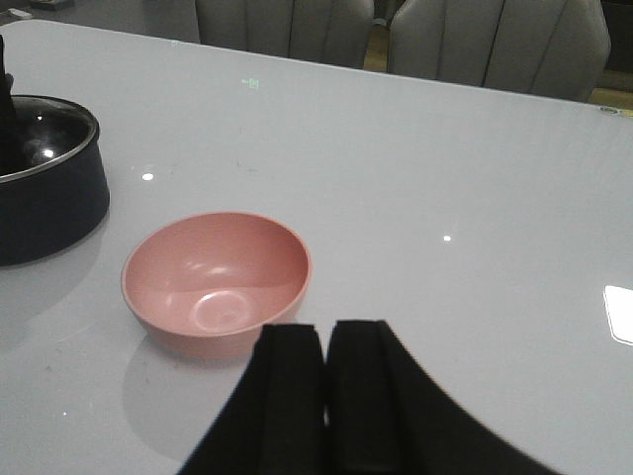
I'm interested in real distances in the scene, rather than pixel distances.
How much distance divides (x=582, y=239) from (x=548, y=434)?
0.244m

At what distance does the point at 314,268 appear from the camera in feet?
1.454

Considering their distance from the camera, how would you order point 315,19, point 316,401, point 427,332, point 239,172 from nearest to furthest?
point 316,401
point 427,332
point 239,172
point 315,19

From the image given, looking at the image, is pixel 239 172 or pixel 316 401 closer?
pixel 316 401

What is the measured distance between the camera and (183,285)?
393 millimetres

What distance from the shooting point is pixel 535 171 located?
605 millimetres

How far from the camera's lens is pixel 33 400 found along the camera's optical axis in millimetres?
326

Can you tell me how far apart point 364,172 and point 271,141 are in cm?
13.7

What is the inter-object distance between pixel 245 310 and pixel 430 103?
20.38 inches

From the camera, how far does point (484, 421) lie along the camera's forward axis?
330 mm

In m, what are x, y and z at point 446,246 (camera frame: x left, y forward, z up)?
(-0.131, 0.478, -0.020)

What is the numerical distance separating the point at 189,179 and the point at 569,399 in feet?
1.376

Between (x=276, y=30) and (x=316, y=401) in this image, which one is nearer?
(x=316, y=401)

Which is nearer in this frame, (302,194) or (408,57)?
(302,194)

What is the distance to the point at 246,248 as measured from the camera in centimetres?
40.8

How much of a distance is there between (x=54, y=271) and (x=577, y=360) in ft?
1.416

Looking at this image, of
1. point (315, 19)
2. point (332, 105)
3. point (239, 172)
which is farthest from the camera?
point (315, 19)

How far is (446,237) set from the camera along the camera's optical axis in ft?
1.608

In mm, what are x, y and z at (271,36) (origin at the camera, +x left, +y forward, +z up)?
(116, 1357, 526)

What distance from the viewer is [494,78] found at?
1200mm

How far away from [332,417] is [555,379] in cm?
33.8

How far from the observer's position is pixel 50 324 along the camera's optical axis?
1.240 feet

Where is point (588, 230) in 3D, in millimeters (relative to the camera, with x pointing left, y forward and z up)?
(-288, 513, -4)
